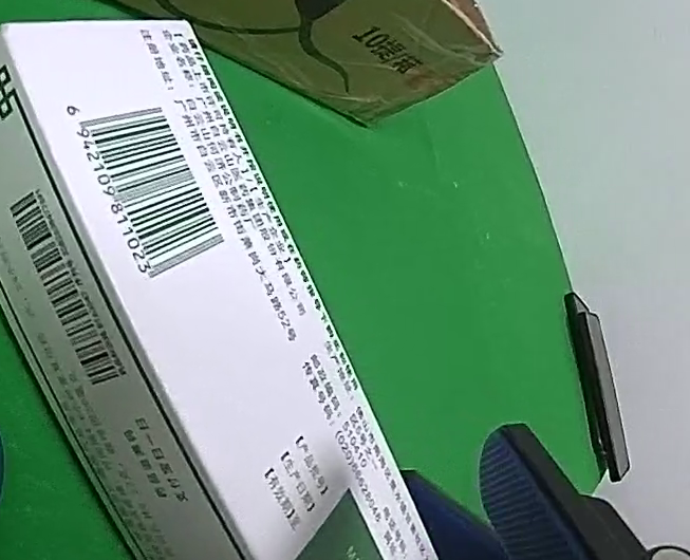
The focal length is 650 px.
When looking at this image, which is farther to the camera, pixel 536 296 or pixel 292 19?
pixel 536 296

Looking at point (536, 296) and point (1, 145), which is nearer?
point (1, 145)

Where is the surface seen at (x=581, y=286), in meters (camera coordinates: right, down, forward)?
(0.258, 0.010, 0.672)

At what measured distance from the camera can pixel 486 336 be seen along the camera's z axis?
376 mm

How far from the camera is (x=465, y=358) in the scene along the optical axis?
335 mm

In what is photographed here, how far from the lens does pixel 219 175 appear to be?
13.9 cm

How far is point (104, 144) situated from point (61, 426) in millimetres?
60

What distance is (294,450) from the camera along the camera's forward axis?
13.4cm

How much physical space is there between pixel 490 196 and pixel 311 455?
38.1cm

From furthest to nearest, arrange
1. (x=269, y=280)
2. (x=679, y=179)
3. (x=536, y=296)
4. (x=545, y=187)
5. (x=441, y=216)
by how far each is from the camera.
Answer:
(x=545, y=187)
(x=679, y=179)
(x=536, y=296)
(x=441, y=216)
(x=269, y=280)

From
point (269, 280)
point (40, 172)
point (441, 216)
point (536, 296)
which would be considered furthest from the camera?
point (536, 296)

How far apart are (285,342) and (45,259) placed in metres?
0.06

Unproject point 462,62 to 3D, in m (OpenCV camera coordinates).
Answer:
(0.053, -0.092, 0.266)

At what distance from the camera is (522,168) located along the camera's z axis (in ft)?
2.10

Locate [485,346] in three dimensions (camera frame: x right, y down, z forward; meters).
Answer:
(0.082, 0.039, 0.371)

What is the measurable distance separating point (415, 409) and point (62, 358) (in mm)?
181

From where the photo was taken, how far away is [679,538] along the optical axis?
0.58 metres

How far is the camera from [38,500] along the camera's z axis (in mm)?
116

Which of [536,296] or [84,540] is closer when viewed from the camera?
[84,540]

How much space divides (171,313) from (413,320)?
19.0cm

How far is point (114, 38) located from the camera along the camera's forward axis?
0.12 meters

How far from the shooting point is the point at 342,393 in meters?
0.15

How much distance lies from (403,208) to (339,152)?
58mm
